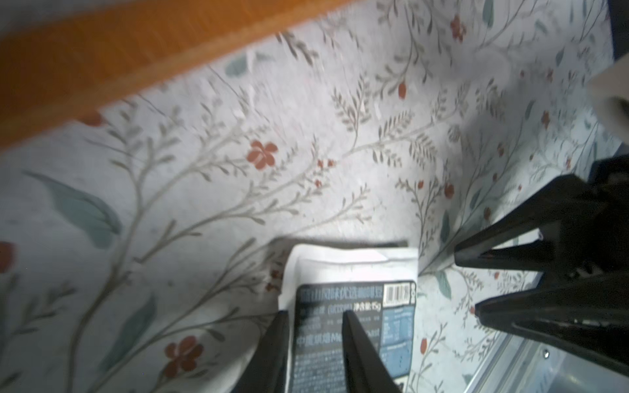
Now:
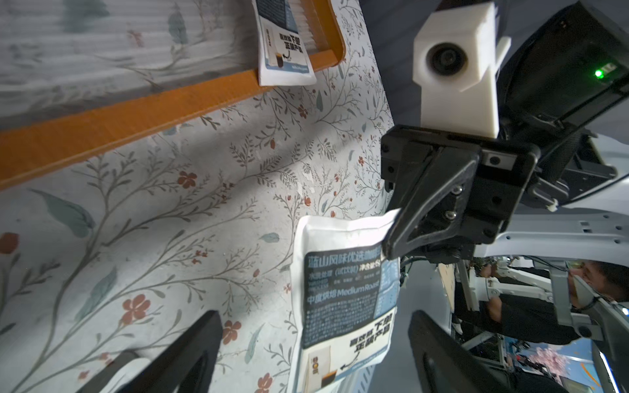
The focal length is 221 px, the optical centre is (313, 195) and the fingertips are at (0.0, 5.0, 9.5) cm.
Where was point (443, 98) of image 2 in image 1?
out of view
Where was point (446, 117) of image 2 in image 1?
out of view
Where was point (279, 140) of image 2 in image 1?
[413, 83]
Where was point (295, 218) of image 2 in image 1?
[426, 219]
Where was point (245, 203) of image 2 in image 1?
[351, 193]
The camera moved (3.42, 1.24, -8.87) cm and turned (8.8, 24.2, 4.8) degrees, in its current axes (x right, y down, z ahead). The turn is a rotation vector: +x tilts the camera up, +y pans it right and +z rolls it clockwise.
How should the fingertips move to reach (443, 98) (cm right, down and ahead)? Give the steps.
Same point in image 1: out of view, so can't triangulate
Estimated depth ≈ 13.5 cm
Right of the camera ≈ 8.0 cm
Down from the camera ≈ -5.6 cm
Offset = (right, down, depth) - fingertips = (8.0, -5.6, 13.5) - (0.0, 5.0, 9.5) = (8.0, -10.6, 4.0) cm
Between the fingers? no
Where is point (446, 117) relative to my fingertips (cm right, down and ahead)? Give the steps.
Same point in image 1: out of view, so can't triangulate
Estimated depth ≈ 14.5 cm
Right of the camera ≈ 8.8 cm
Down from the camera ≈ -4.8 cm
Offset = (right, down, depth) - fingertips = (8.8, -4.8, 14.5) - (0.0, 5.0, 9.5) = (8.8, -9.8, 5.0) cm
Between the fingers? no
